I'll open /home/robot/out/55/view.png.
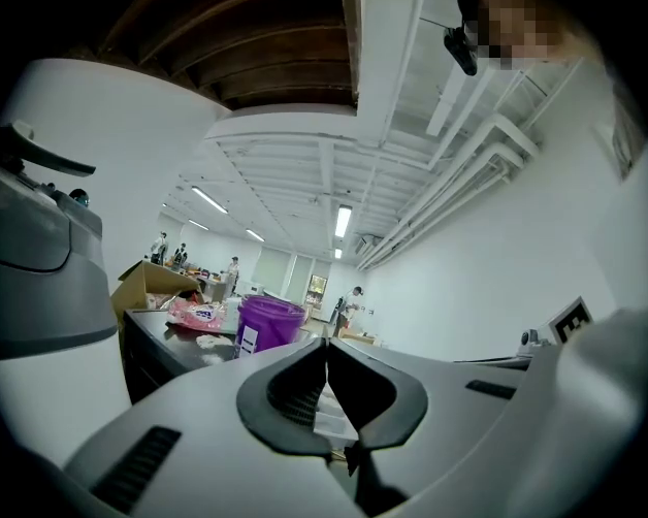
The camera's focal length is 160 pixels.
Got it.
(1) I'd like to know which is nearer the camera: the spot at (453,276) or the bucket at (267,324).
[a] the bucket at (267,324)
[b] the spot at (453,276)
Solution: [a]
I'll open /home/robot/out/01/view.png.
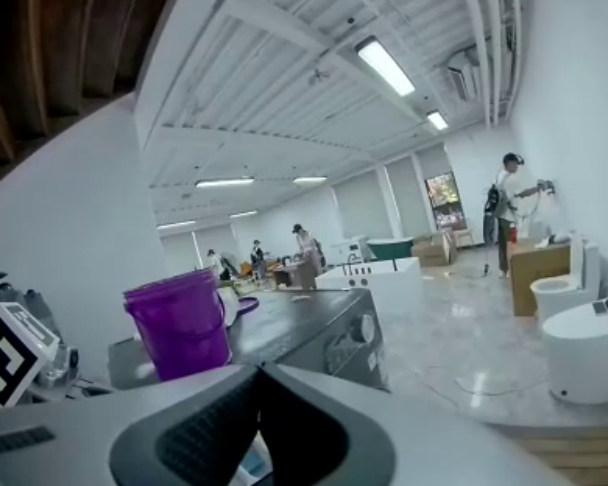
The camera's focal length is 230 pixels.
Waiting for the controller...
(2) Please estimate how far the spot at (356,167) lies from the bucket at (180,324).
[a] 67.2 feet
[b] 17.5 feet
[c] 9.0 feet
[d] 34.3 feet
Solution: [b]
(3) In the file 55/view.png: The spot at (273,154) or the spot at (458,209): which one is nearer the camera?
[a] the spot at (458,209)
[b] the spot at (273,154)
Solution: [a]
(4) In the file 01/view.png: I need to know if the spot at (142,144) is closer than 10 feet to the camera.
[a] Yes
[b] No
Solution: [a]
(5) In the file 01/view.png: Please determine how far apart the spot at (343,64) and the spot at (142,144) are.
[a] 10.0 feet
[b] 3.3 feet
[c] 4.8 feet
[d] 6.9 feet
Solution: [d]
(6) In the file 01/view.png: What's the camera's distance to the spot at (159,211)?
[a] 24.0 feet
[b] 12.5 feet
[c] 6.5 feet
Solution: [b]
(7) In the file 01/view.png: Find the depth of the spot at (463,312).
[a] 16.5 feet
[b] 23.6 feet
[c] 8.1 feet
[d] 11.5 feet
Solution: [c]
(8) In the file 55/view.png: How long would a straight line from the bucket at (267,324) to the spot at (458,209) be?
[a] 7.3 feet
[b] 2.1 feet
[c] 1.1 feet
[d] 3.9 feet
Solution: [a]
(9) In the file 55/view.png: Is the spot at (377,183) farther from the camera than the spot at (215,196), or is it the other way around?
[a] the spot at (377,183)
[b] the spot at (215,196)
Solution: [b]
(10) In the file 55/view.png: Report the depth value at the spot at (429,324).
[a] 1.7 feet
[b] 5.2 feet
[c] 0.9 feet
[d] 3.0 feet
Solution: [b]
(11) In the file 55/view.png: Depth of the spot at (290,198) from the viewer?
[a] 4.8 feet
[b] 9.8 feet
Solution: [b]
